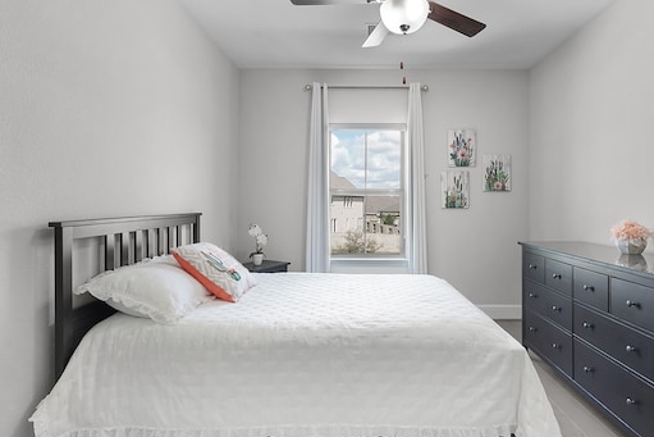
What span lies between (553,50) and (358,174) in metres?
2.26

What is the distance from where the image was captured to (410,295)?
7.99ft

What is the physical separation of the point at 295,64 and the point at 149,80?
2028 millimetres

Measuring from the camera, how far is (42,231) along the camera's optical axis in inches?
74.1

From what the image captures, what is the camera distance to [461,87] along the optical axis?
456cm

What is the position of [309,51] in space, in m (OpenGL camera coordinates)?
(-0.16, 1.57, -4.11)

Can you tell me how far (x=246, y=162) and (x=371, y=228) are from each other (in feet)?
5.08

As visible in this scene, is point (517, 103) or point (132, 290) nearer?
point (132, 290)

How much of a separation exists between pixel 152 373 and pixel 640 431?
224 cm

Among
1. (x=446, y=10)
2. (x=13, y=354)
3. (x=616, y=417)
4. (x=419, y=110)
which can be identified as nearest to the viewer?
(x=13, y=354)

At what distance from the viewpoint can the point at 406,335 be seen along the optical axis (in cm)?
177

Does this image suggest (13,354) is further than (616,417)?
No

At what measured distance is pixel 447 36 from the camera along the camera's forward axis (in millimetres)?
3662

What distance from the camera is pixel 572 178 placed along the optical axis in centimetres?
369

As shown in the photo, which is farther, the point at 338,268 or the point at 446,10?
the point at 338,268

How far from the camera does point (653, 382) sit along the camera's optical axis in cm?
187

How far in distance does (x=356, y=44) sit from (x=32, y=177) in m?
2.88

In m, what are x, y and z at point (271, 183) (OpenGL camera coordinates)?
(-0.58, 0.37, -4.71)

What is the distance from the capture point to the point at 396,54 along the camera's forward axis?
4.13 m

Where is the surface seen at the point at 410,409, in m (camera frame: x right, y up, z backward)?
(0.34, -0.77, -1.71)

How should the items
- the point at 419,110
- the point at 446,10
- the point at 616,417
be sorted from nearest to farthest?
the point at 616,417 → the point at 446,10 → the point at 419,110

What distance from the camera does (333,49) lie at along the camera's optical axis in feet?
13.2

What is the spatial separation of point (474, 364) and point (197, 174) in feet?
8.73
